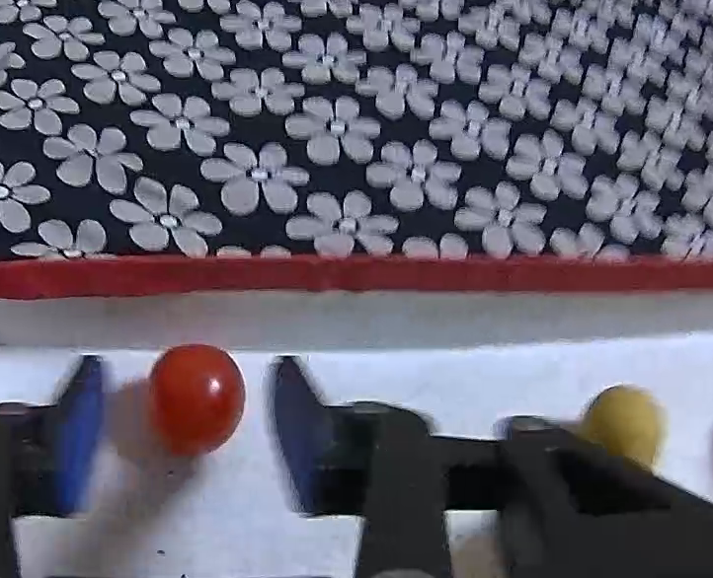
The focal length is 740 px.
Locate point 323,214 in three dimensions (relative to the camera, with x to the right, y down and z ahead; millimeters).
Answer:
(-12, -27, 264)

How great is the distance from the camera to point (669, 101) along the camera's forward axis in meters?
0.370

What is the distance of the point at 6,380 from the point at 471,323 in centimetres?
13.5

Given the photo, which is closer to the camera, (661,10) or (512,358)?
(512,358)

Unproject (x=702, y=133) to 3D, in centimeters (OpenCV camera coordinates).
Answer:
(18.7, -7.4, 35.6)

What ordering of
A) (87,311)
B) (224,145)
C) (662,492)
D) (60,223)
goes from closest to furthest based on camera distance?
(662,492) < (87,311) < (60,223) < (224,145)

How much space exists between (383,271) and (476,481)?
0.348 feet

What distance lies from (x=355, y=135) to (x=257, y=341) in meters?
0.122

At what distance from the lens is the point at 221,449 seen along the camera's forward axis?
0.631 feet

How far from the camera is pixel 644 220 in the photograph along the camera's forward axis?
0.298 metres

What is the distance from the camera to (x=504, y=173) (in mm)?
300

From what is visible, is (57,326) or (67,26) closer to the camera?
(57,326)

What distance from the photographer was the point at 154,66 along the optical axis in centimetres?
30.8

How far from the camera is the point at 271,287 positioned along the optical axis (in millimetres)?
195

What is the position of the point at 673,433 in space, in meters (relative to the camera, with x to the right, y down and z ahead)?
(0.105, 0.048, 0.223)

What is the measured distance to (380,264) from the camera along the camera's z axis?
0.199 meters

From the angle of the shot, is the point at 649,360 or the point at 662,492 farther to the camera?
the point at 649,360

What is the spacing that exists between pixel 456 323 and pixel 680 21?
1.128 ft

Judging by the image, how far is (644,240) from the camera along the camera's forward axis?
290mm

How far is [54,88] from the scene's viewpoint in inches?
11.14

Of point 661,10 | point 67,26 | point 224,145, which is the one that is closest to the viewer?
point 224,145

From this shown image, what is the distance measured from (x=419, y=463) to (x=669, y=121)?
324 millimetres

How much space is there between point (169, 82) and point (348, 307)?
0.154 metres
